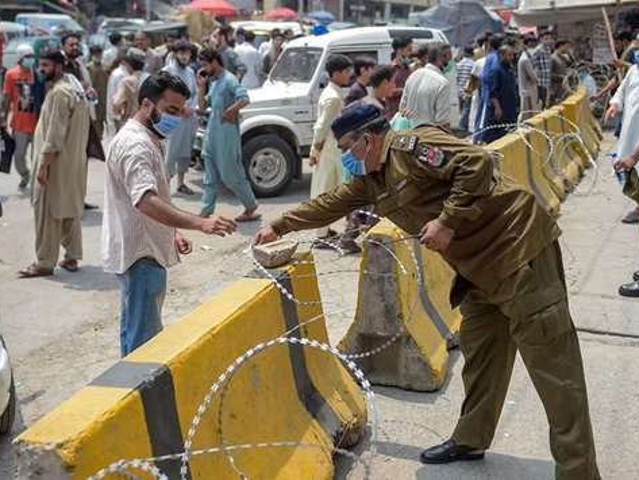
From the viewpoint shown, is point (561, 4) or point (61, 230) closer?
point (61, 230)

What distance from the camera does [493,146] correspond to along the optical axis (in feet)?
27.4

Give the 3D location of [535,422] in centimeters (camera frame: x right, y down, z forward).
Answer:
(121, 102, 468)

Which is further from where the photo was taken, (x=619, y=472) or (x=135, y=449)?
(x=619, y=472)

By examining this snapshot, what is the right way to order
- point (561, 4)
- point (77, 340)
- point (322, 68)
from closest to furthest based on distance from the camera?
1. point (77, 340)
2. point (322, 68)
3. point (561, 4)

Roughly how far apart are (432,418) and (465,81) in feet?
41.4

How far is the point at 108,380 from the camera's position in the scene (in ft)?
9.22

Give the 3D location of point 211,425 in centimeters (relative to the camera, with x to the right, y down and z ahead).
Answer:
(-40, 68, 312)

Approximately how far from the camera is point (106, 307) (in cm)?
710

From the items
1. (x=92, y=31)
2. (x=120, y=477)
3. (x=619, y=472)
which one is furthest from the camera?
(x=92, y=31)

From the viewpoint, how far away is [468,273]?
3.69 meters

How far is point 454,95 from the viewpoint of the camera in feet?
47.1

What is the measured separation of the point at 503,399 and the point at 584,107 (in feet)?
37.8

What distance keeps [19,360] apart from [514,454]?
3.50 m

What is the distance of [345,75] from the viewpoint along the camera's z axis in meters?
8.20

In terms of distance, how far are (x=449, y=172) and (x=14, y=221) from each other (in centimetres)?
783

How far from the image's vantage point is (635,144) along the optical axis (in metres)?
7.30

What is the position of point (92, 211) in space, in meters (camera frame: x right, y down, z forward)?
(-2.83, -0.35, 10.66)

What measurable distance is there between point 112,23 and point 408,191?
1496 inches

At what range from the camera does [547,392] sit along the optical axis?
3.67m

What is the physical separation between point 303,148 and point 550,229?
808cm

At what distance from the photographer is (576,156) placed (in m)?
12.8

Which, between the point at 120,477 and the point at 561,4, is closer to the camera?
the point at 120,477
